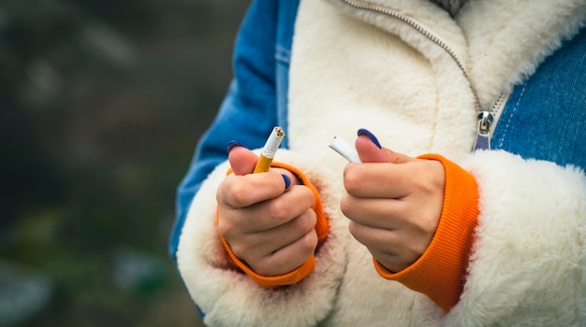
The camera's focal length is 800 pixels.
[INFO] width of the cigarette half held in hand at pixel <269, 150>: 0.9 centimeters
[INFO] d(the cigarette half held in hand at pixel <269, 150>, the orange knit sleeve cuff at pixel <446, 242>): 13.1 centimeters
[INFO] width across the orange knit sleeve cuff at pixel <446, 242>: 8.6 centimeters
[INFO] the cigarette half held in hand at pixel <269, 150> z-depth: 53.8 centimeters
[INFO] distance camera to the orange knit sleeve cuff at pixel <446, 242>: 52.4 centimeters
